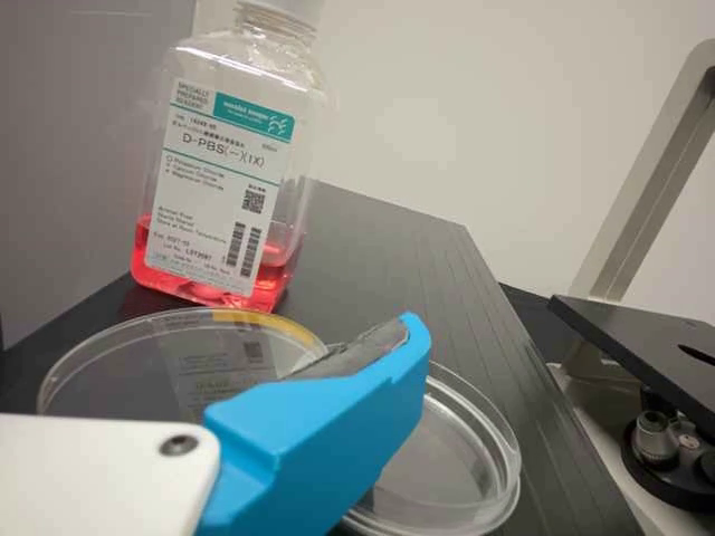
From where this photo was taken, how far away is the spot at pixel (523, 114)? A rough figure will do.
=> 95 cm
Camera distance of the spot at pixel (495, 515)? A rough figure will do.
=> 16 cm
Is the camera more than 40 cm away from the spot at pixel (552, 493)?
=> no
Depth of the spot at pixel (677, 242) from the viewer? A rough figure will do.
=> 100 cm
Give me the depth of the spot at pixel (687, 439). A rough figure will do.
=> 32 cm
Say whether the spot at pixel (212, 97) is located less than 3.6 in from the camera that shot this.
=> no
